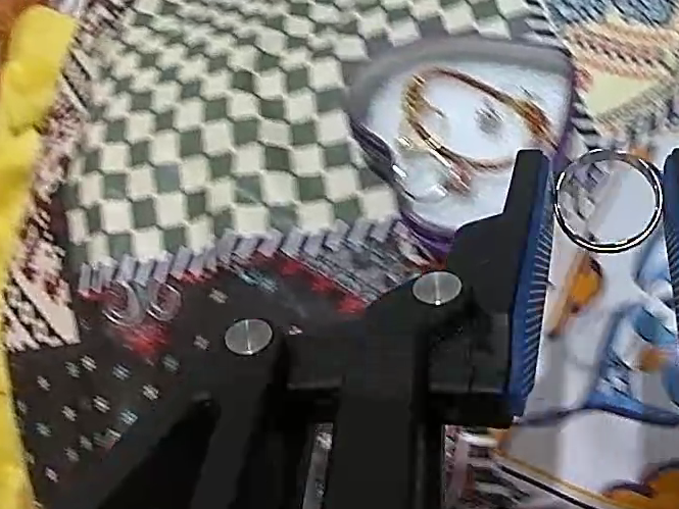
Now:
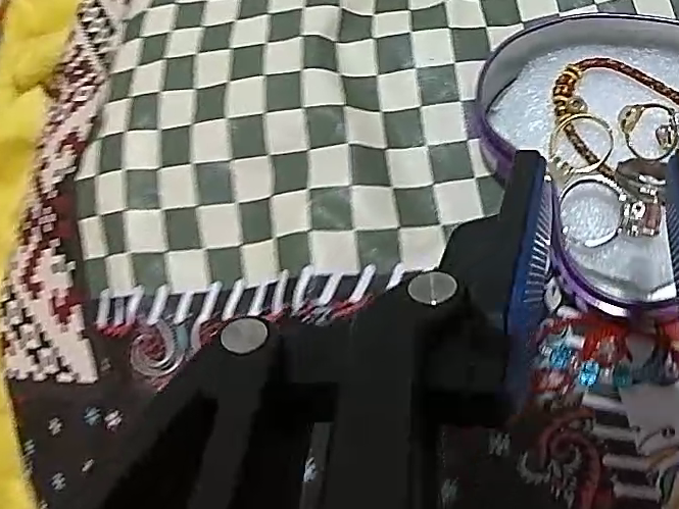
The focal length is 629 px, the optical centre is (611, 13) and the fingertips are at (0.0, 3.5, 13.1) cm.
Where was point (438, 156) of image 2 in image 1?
[327, 151]
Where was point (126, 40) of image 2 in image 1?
[101, 81]
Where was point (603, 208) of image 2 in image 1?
[435, 176]
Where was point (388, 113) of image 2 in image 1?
[292, 123]
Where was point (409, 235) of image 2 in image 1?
[305, 207]
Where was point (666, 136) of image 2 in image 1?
[486, 122]
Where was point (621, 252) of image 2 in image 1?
[445, 204]
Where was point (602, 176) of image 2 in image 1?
[437, 153]
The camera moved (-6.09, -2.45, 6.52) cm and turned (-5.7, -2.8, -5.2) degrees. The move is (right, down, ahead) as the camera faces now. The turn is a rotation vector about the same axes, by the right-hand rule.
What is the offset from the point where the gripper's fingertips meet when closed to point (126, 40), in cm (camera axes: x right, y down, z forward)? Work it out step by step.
Match in image 1: (101, 81)
Lens distortion: large, but it has little effect on this depth
Corrected for the turn = (101, 81) rotated by (5.7, 2.8, 5.2) degrees = (150, -26)
Shift in y = -26 − 40 = -66 px
Pixels from centre = -26 − 13 = -39 px
Depth = (focal length × move down − pixels from centre × move ahead) ÷ shift = (629 × (-2.45) − (-39) × 6.52) ÷ (-66) = (-1541.05 − (-254.28)) ÷ (-66) = -1286.77 ÷ (-66) = 19.5 cm
Right of the camera ≈ -19.3 cm
Down from the camera ≈ 1.1 cm
Offset = (right, down, depth) − fingertips = (-19.3, 1.1, 19.5) − (0.0, 3.5, 13.1) = (-19.3, -2.4, 6.4) cm
Would closing now pinch that exact spot? no
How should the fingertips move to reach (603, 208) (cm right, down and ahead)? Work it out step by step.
Match in image 1: (435, 176)
Lens distortion: too large to triangulate
Depth by eye ≈ 17.9 cm
Right of the camera ≈ -0.2 cm
Down from the camera ≈ 5.7 cm
Offset = (right, down, depth) − fingertips = (-0.2, 5.7, 17.9) − (0.0, 3.5, 13.1) = (-0.2, 2.2, 4.8) cm
Would closing now pinch that exact spot? no
